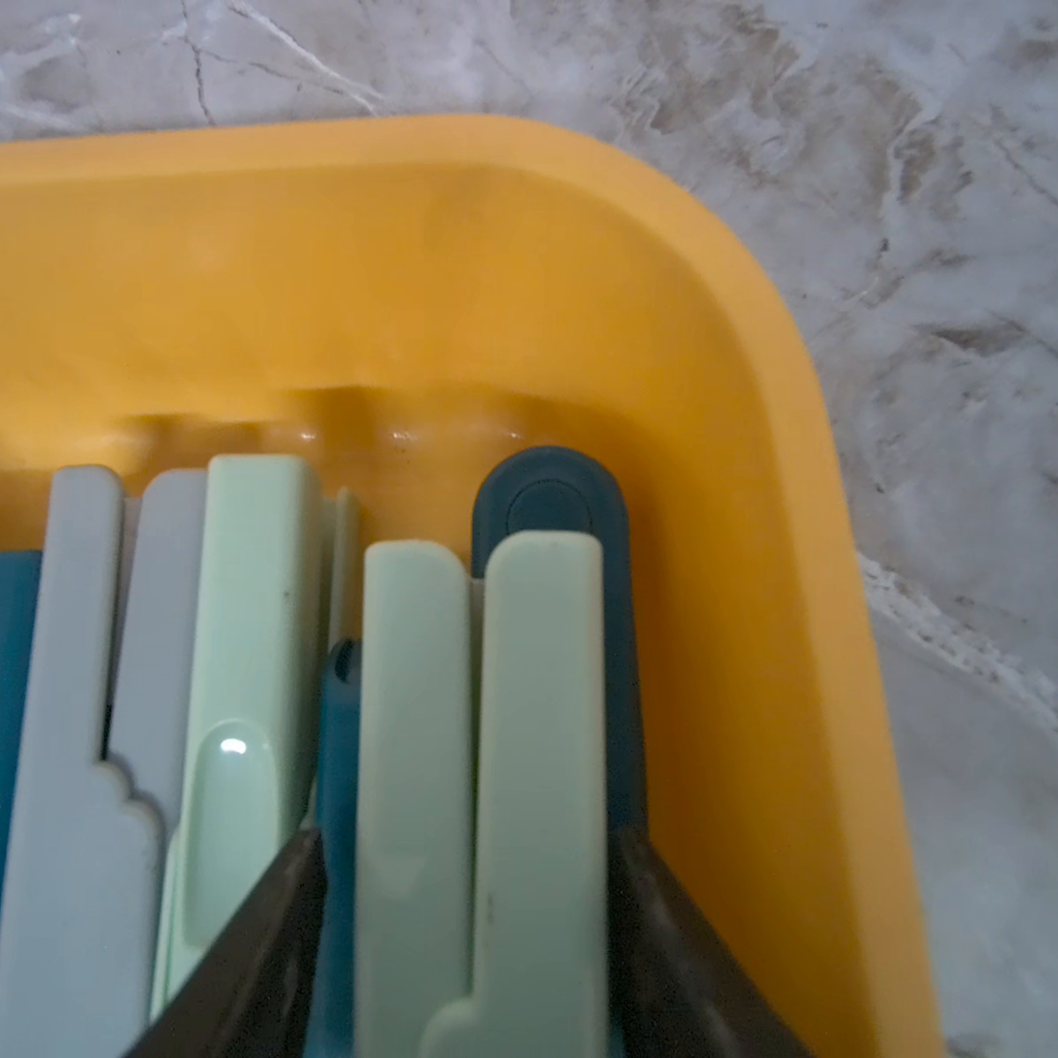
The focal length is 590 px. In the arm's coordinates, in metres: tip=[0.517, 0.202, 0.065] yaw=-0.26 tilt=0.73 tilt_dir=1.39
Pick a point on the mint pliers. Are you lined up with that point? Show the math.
Mint pliers: pixel (542, 689)
Where the gripper would land, going straight down: (472, 863)
Gap right in the picture ≈ 0.011 m
Gap up in the picture ≈ 0.026 m
Picture right, in the arm's axes = (cos(yaw), sin(yaw)) = (cos(-0.26), sin(-0.26)) = (0.966, -0.257)
Picture up, in the arm's axes = (-sin(yaw), cos(yaw)) = (0.257, 0.966)
Move = gap right × picture right + gap up × picture up = 0.011 × (0.966, -0.257) + 0.026 × (0.257, 0.966) = (0.017, 0.022) m
New position = tip + move = (0.517, 0.202) + (0.017, 0.022) = (0.534, 0.224) m
Length of the move = √(0.017² + 0.022²) = 0.028 m
Lined up (within 0.02 m)? 0.028 ≥ 0.02, so no
